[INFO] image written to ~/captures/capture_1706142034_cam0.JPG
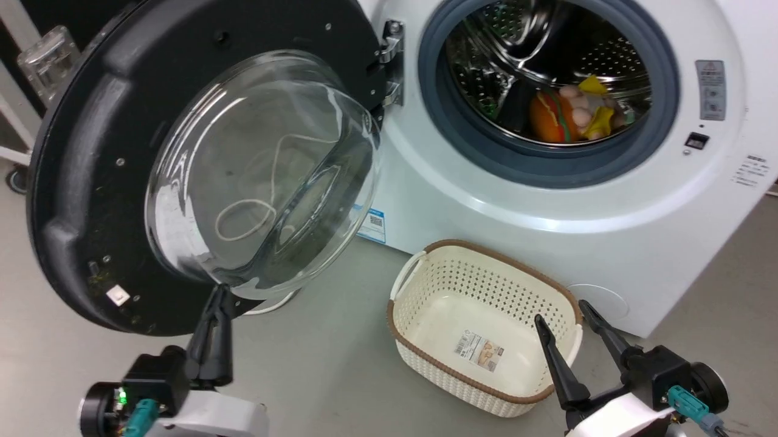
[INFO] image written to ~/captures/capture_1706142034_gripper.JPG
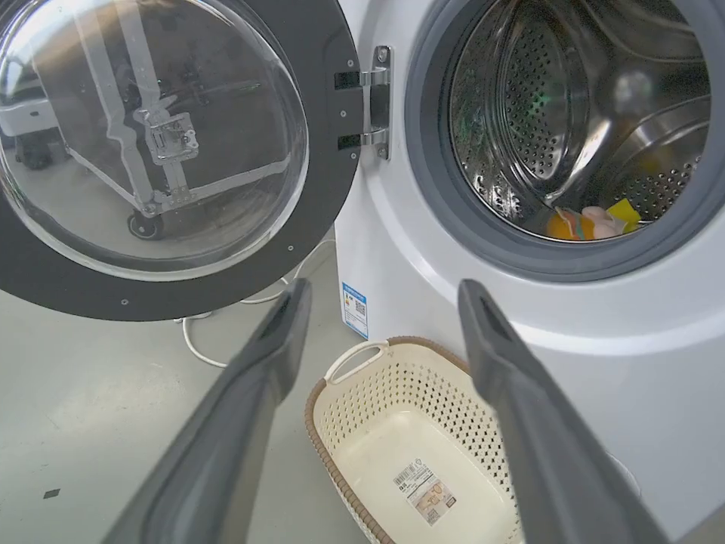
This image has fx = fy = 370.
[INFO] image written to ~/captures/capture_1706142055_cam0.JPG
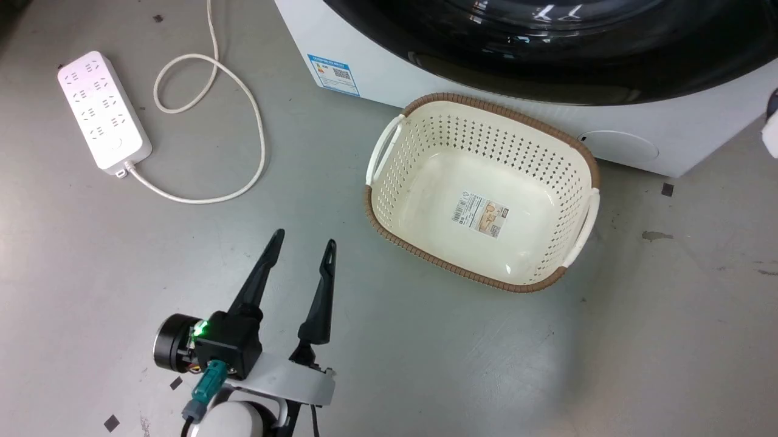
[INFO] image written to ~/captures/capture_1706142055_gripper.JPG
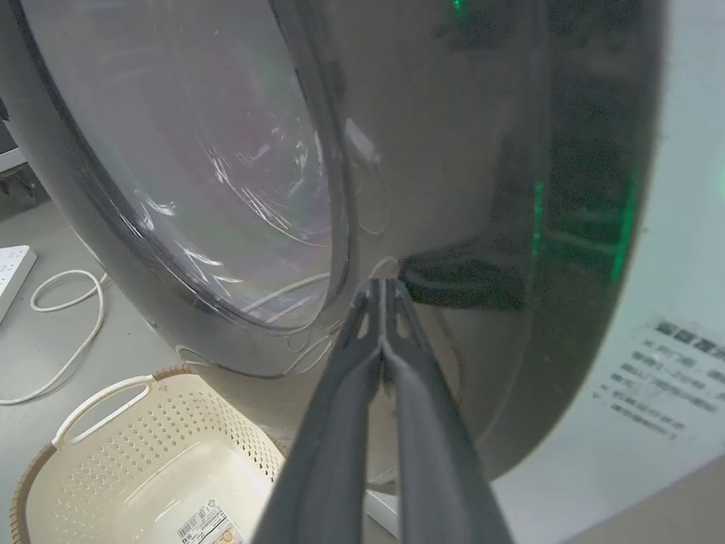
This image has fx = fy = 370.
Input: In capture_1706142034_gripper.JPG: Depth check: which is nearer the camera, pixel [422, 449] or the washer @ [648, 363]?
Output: the washer @ [648, 363]
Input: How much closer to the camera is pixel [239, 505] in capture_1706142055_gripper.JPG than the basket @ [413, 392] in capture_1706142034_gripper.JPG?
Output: 14.1 cm
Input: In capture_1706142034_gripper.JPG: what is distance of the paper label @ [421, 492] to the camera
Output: 54.2 cm
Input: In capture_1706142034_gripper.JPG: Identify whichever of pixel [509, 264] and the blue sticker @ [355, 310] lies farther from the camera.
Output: the blue sticker @ [355, 310]
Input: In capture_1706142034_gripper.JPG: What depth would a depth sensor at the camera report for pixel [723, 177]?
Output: 26.9 cm
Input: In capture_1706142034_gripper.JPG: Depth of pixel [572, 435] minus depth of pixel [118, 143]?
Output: -28.1 cm
